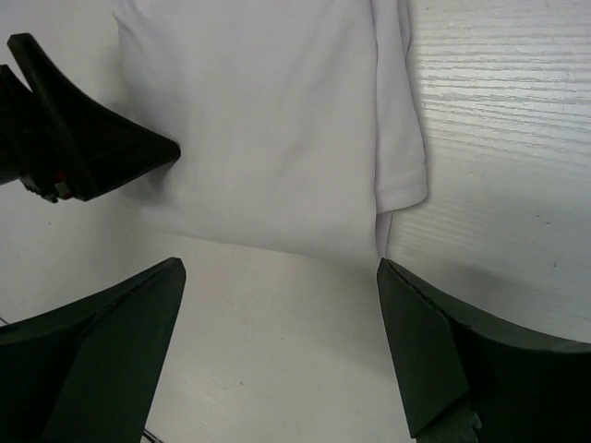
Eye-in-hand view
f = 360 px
Point (30, 255) closer than 700 mm to the lens?
Yes.
Compute the depth of point (297, 75) in camera coordinates. I need it in millimetres. Digits only.
252
Range to point (493, 159) in millimetres? Digits only.
201
Could you work out the distance between point (212, 116) and point (248, 128) in millimetres? Digits only.
38
Is point (535, 67) more distant from the camera than 76 mm?
Yes.
Is point (248, 128) less than 400 mm away from where the picture was taken?
Yes.
whether point (212, 116) is farther from the viewer than point (575, 34)
Yes.
Estimate how far point (575, 34) lies from point (535, 67) in the physical scene. I need it in millimetres. Digits only.
20
